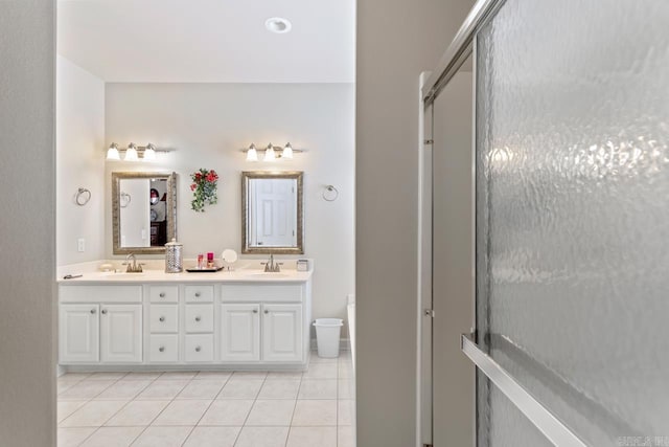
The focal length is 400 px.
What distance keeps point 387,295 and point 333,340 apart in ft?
6.71

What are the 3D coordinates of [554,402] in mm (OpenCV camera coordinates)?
(424, 345, 770)

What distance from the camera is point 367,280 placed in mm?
1865

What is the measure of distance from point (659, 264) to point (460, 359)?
124cm

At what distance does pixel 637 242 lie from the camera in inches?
22.7

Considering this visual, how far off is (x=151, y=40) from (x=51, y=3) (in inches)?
86.4

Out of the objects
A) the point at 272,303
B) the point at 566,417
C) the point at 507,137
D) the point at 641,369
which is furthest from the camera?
the point at 272,303

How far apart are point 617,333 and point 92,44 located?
3.85 metres

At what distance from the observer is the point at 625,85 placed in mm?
594

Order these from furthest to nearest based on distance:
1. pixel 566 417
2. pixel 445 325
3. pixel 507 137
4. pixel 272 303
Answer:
pixel 272 303 → pixel 445 325 → pixel 507 137 → pixel 566 417

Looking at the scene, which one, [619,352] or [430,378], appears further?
[430,378]

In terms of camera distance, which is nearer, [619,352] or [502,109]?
[619,352]

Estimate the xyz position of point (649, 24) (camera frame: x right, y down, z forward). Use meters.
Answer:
(0.44, -0.28, 0.55)

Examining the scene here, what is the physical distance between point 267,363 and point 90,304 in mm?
1568

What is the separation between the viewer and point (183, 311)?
11.1 feet

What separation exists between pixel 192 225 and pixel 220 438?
7.03ft

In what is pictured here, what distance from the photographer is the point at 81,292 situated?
3.37 m

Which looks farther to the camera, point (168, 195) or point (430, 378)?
point (168, 195)

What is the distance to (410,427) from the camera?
183 cm

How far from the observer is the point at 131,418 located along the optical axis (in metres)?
2.64

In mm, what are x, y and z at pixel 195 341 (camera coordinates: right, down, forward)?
(-1172, 999, 3377)

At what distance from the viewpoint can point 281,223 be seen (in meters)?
3.97

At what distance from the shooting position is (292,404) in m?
2.80
